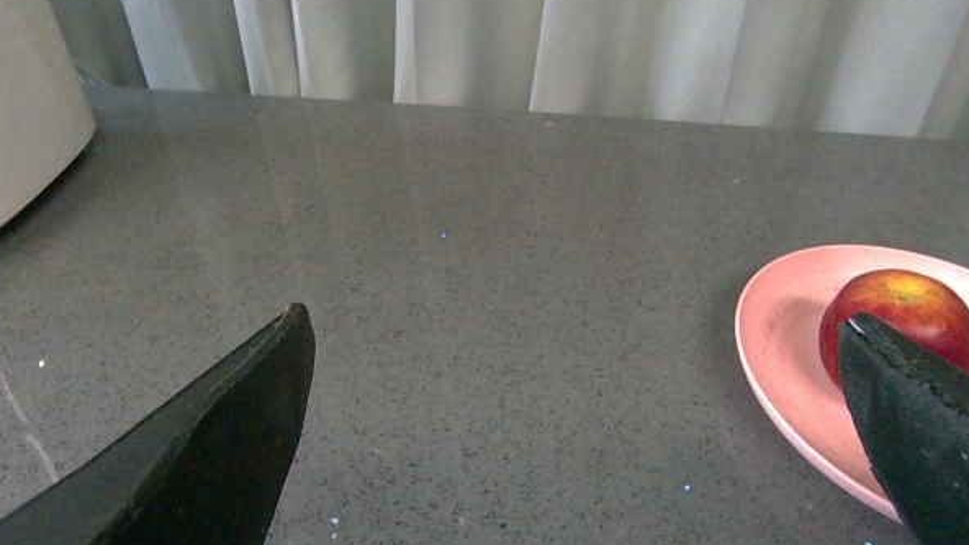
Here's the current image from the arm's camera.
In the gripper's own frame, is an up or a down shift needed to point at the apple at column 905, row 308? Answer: For pointing at the apple at column 905, row 308, the required vertical shift in gripper coordinates is down.
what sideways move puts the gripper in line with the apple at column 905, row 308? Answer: The lateral shift required before the jaws line up with the apple at column 905, row 308 is 8.2in right.
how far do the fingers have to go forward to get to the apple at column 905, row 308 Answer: Only counting the approach direction, the apple at column 905, row 308 is forward of the fingertip plane by 7.8in.
